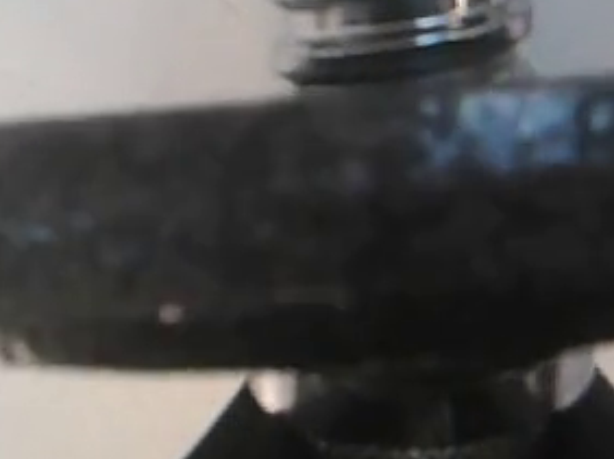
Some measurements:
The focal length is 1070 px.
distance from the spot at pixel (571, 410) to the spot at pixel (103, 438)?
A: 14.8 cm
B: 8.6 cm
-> B: 8.6 cm
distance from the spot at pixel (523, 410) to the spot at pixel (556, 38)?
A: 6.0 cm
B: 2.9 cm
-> A: 6.0 cm
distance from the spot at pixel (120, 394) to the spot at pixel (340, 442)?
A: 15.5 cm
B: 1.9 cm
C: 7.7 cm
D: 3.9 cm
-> C: 7.7 cm
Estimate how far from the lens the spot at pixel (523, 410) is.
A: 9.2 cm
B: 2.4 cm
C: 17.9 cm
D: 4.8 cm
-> A: 9.2 cm
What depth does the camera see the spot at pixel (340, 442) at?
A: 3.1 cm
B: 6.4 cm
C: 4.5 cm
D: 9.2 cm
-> D: 9.2 cm
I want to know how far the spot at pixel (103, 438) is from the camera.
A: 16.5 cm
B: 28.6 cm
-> A: 16.5 cm
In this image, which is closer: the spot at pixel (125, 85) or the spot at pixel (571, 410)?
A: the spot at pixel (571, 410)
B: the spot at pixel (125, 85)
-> A: the spot at pixel (571, 410)
